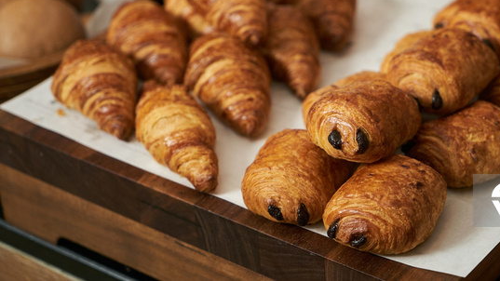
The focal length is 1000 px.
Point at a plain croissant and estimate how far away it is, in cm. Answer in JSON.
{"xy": [178, 133], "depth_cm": 64.9}
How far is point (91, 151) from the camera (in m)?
0.677
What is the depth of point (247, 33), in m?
0.714
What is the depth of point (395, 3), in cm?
87.1
